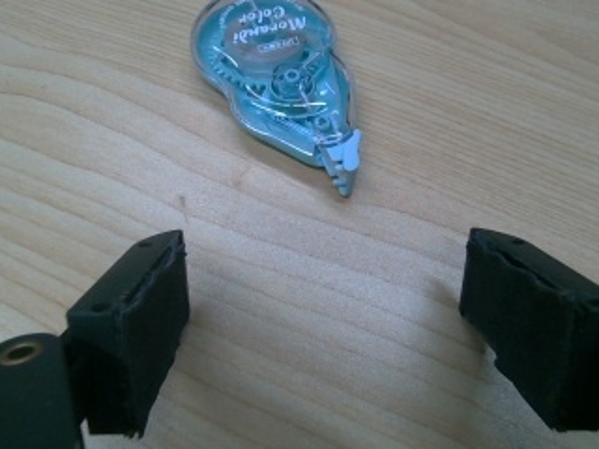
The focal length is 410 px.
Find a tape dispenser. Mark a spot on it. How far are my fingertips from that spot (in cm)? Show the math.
Where the fingertips would meet: at (321, 248), depth ≈ 11.2 cm
Tape dispenser: at (281, 79), depth ≈ 13.1 cm
Ahead = object depth − fingertip depth = 13.1 − 11.2 = 1.9 cm
Right of the fingertips ≈ -1.1 cm
Down from the fingertips ≈ -5.3 cm
Straight-line distance = √(ahead² + right² + down²) = √(1.9² + (-1.1)² + (-5.3)²) = 5.7 cm
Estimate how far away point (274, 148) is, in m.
0.133
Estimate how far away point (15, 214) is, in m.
0.120
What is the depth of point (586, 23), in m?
0.167
